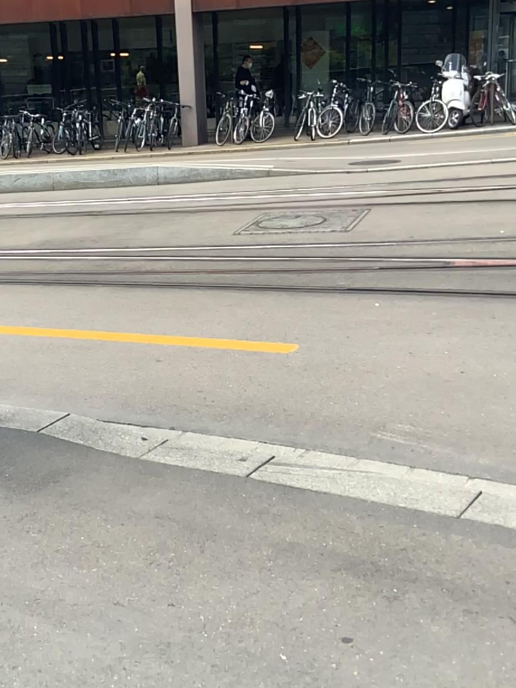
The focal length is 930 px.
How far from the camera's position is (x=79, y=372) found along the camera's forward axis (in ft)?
15.9

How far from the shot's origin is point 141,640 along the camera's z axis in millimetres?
2416

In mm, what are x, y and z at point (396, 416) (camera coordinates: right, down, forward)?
(584, 307, 3997)

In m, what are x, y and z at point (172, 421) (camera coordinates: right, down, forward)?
(-0.37, 0.33, 4.04)

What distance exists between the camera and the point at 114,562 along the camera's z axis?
2.81 metres

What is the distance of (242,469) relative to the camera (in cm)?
347

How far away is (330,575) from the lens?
2.70 metres

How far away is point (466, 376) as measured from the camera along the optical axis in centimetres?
436

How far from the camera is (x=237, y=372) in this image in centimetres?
466

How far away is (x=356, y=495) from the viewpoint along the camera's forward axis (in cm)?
323

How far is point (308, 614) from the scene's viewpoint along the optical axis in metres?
2.51
